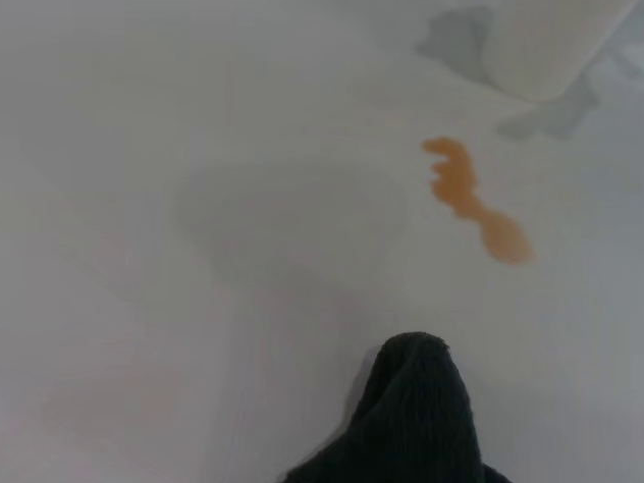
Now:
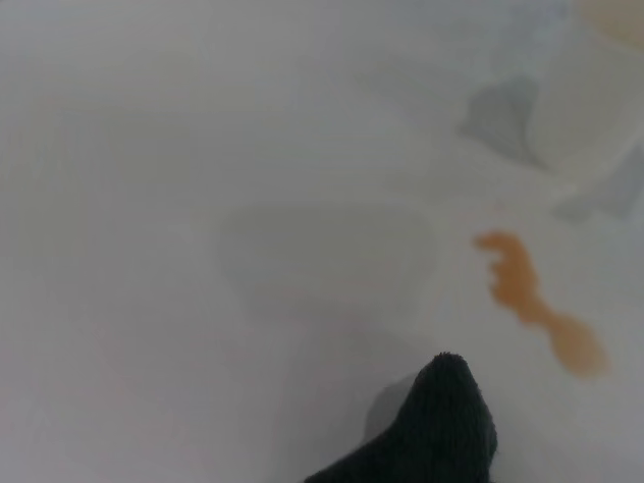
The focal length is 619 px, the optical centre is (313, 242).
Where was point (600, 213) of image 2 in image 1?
[542, 131]
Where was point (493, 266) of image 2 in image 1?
[436, 167]
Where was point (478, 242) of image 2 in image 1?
[425, 145]
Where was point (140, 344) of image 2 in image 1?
[97, 205]
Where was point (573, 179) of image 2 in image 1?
[520, 99]
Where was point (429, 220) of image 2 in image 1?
[381, 123]
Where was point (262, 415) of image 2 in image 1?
[209, 273]
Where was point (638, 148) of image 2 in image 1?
[585, 78]
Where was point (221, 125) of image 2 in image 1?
[188, 21]
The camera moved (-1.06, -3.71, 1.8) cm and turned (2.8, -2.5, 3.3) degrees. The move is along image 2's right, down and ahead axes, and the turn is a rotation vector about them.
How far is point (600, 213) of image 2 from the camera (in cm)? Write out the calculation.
Match in image 1: (542, 131)
Lens distortion: small
Corrected for the turn = (542, 131) rotated by (-2.8, 2.5, -3.3) degrees = (565, 146)
Parallax in y = 146 - 213 = -67 px
Pixels from centre = 146 - 242 = -96 px
Depth = (focal length · move down - pixels from centre · move ahead) / parallax = (619 · (-3.71) - (-96) · 1.8) / (-67) = (-2296.49 - (-172.8)) / (-67) = -2123.69 / (-67) = 31.7 cm
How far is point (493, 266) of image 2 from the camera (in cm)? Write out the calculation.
Match in image 1: (436, 167)
Lens distortion: small
Corrected for the turn = (436, 167) rotated by (-2.8, 2.5, -3.3) degrees = (460, 189)
Parallax in y = 189 - 266 = -77 px
Pixels from centre = 189 - 242 = -53 px
Depth = (focal length · move down - pixels from centre · move ahead) / parallax = (619 · (-3.71) - (-53) · 1.8) / (-77) = (-2296.49 - (-95.4)) / (-77) = -2201.09 / (-77) = 28.6 cm
